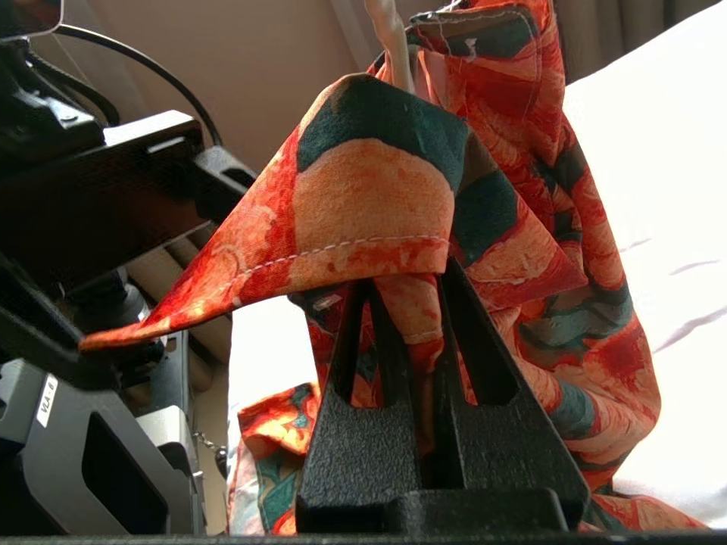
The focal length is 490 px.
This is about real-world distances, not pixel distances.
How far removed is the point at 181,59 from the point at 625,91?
1.071 m

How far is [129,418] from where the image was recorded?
432mm

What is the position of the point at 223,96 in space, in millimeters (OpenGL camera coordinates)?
(-388, 487, -1357)

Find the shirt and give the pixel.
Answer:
[455, 249]

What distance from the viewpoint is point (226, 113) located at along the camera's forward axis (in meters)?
1.379

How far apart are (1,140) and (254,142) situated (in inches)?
52.12

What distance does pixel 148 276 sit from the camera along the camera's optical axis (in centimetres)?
137.1

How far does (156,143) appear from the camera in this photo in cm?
20.8

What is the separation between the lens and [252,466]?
53.7cm

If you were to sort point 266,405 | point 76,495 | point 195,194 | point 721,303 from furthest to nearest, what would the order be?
point 266,405 → point 721,303 → point 76,495 → point 195,194

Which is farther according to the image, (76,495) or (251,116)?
(251,116)

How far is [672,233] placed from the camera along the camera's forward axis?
0.505 meters

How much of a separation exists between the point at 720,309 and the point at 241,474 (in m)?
0.503

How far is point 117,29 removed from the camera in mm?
1203

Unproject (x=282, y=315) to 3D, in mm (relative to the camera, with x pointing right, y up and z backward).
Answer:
(-116, -62, -698)

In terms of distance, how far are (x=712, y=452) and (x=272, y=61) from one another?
4.390 feet

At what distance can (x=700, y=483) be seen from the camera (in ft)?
1.109

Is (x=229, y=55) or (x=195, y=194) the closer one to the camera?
(x=195, y=194)
